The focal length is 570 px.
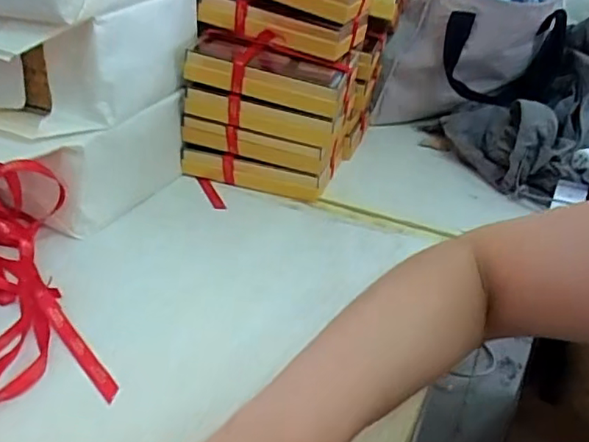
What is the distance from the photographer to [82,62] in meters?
0.504

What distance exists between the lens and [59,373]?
0.441 metres

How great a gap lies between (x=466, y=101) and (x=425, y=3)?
0.144m

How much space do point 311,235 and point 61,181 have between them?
9.79 inches

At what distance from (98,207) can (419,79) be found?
0.447 meters

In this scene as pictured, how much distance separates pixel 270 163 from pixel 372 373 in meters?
0.345

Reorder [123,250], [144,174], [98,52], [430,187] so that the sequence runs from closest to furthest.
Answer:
1. [98,52]
2. [123,250]
3. [144,174]
4. [430,187]

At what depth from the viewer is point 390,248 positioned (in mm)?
572

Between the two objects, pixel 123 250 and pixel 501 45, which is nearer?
pixel 123 250

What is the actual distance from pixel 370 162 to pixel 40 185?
1.258ft

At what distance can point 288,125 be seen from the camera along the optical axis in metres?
0.598

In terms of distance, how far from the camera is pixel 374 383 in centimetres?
33.2

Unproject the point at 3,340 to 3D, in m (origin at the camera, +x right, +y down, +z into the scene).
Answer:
(-0.230, 0.094, 0.452)

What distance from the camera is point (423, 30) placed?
29.90 inches

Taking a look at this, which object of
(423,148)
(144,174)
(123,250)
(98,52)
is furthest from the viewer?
(423,148)

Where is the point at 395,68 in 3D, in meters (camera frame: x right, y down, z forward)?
(0.135, -0.205, 0.755)

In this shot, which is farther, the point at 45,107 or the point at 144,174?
the point at 144,174

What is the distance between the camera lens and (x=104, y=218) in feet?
1.893

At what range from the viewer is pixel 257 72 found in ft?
1.863

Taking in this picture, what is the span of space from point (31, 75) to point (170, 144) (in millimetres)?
166

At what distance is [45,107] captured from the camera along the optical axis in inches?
21.95

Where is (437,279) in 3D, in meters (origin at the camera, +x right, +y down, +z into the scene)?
(0.091, 0.037, 0.374)

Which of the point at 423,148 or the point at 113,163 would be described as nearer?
the point at 113,163
